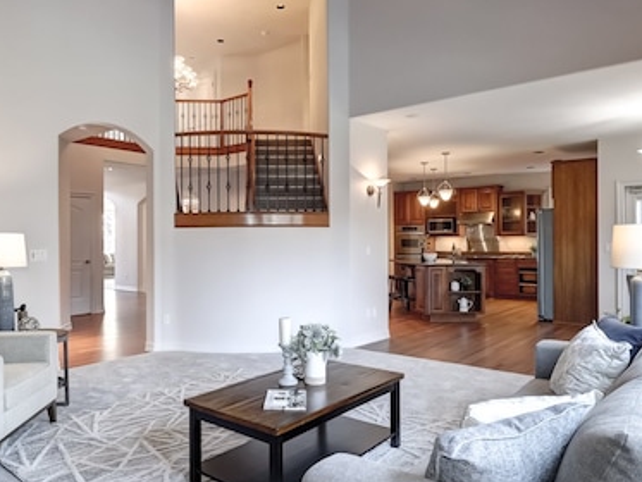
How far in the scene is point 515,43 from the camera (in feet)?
16.4

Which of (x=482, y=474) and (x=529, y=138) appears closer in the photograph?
(x=482, y=474)

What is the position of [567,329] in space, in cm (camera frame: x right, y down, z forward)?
(333, 121, 760)

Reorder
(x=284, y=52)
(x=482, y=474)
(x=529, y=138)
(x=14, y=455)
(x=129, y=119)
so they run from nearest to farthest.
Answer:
1. (x=482, y=474)
2. (x=14, y=455)
3. (x=129, y=119)
4. (x=529, y=138)
5. (x=284, y=52)

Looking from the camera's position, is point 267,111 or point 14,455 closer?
point 14,455

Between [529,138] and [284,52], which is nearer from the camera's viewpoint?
[529,138]

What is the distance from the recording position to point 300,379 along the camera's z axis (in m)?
3.17

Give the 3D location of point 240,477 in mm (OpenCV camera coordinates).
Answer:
(-403, 1160, 2602)

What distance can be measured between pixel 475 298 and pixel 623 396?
7.07 metres

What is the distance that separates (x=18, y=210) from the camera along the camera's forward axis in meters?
4.66

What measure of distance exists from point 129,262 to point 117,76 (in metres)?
7.92

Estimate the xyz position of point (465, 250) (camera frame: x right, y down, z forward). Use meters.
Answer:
(3.10, 0.21, 11.90)

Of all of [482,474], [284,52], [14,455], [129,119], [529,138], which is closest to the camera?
[482,474]

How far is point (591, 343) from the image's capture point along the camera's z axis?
2.76 metres

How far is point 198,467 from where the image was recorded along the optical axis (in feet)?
8.69

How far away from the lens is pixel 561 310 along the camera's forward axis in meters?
8.00

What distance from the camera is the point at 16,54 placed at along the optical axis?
15.2 feet

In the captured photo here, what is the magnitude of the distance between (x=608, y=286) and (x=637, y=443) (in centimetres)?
686

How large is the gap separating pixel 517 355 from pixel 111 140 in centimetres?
675

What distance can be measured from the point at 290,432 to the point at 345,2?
5290 mm

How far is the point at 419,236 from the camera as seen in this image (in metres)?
12.3

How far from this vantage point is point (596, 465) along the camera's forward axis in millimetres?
1286

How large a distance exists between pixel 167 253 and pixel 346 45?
3.15 metres
